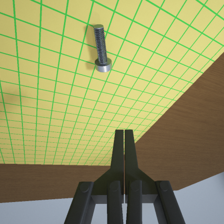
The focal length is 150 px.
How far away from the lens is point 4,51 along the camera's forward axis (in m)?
0.191

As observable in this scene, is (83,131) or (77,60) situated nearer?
(77,60)

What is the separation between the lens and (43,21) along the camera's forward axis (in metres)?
0.168

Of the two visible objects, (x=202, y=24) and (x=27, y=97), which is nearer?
(x=202, y=24)

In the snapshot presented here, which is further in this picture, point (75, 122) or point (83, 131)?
point (83, 131)

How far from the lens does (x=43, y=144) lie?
1.212 ft

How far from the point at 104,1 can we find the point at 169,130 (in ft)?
6.004

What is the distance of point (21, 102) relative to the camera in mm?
258

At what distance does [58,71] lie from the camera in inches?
8.53

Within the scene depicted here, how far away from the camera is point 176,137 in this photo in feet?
6.394

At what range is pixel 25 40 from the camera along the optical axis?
183 mm

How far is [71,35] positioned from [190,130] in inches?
79.56

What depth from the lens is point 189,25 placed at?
177 mm

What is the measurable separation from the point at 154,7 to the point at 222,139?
268.3cm

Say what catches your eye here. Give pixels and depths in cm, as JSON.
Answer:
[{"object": "bolt", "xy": [102, 59], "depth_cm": 19.0}]

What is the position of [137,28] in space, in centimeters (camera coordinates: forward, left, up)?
(17.7, -3.2, 10.4)

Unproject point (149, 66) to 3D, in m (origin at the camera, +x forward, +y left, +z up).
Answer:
(0.220, -0.059, 0.070)

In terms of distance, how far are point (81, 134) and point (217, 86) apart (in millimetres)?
1413
